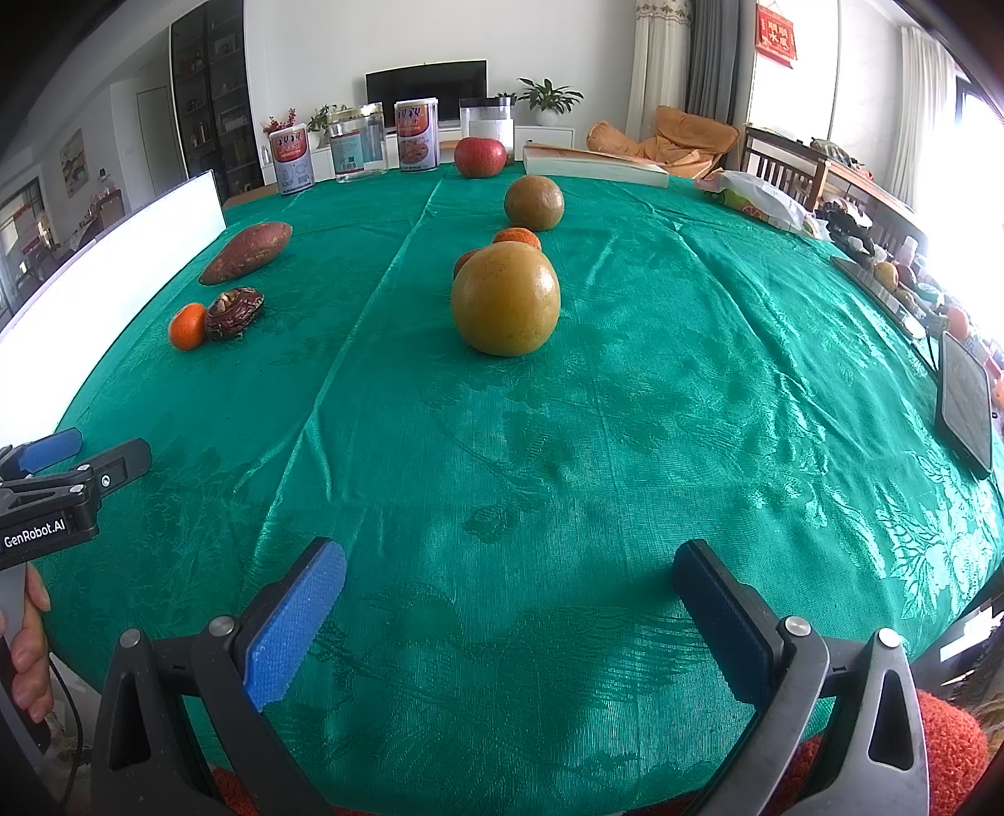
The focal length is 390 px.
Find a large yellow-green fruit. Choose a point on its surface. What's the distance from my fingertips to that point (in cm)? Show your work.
Where the fingertips would meet: at (510, 538), depth ≈ 12.9 cm
Large yellow-green fruit: at (505, 298), depth ≈ 14.6 cm
Forward = object depth − fingertip depth = 14.6 − 12.9 = 1.7 cm
Right of the fingertips ≈ -0.2 cm
Down from the fingertips ≈ -8.9 cm
Distance = √(forward² + right² + down²) = √(1.7² + (-0.2)² + (-8.9)²) = 9.1 cm
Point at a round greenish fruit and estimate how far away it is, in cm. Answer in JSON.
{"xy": [533, 202], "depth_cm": 26.2}
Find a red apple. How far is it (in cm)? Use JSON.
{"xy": [480, 157], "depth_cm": 39.6}
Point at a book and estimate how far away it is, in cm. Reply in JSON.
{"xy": [593, 164], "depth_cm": 42.9}
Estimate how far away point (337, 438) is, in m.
0.14
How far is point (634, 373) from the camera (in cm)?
16.8
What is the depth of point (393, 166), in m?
0.53
